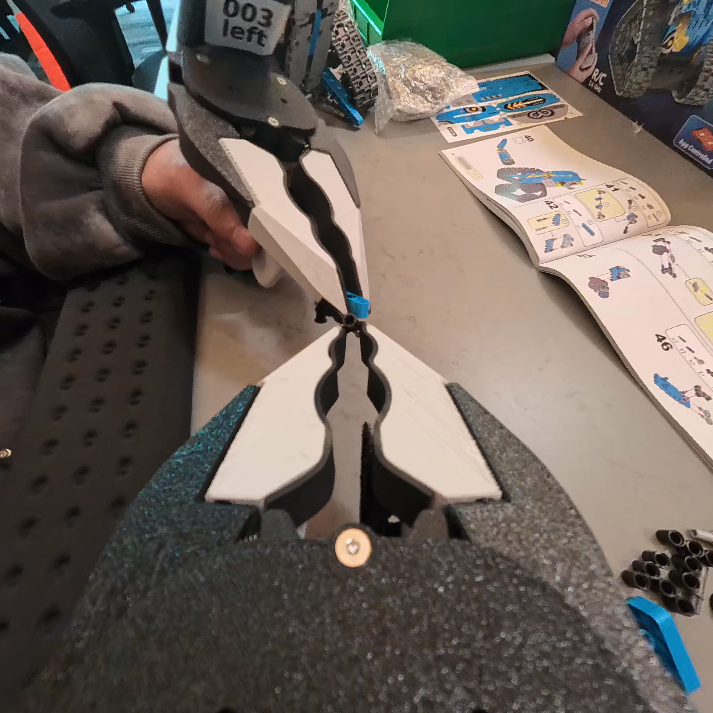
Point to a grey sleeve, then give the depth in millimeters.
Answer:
[77, 173], 219 millimeters

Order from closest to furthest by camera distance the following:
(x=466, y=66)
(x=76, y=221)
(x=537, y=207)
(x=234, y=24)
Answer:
(x=234, y=24)
(x=76, y=221)
(x=537, y=207)
(x=466, y=66)

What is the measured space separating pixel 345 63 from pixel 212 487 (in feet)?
1.454

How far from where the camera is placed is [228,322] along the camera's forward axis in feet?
0.787

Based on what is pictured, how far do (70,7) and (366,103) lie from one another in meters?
0.861

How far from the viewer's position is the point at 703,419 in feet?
0.599

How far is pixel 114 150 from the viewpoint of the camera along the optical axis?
0.207 metres

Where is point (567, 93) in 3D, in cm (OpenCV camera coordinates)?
(26.9, -33.5, 38.1)

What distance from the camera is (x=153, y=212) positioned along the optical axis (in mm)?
214

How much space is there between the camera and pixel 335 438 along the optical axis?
0.192 meters

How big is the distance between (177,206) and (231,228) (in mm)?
72

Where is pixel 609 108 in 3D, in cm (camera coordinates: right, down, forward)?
(30.4, -29.7, 35.8)

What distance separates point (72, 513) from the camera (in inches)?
6.28

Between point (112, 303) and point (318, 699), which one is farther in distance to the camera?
point (112, 303)

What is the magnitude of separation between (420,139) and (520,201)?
0.160m

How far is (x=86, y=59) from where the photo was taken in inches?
32.08

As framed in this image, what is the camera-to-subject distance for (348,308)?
14.6cm

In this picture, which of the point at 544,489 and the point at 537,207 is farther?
the point at 537,207
